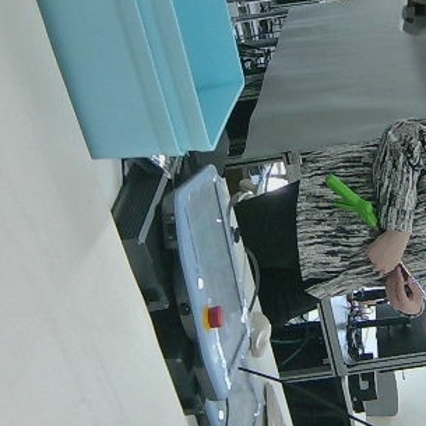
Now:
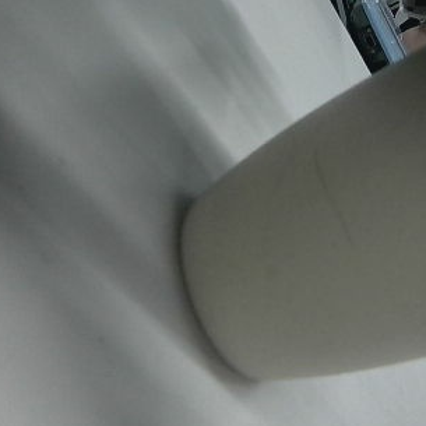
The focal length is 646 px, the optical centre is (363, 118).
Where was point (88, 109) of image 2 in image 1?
out of view
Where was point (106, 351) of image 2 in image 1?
out of view
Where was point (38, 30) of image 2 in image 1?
out of view
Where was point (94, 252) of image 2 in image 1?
out of view
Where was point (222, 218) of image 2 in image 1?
out of view
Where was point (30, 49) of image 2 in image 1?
out of view
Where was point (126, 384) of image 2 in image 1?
out of view
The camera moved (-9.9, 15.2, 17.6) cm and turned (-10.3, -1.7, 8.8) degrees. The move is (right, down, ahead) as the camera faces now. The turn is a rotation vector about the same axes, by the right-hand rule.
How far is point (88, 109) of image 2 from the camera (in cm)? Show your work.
In image 1: out of view, so can't triangulate
Estimated depth ≈ 15.5 cm
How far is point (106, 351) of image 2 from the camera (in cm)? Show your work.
In image 1: out of view, so can't triangulate
Estimated depth ≈ 12.6 cm
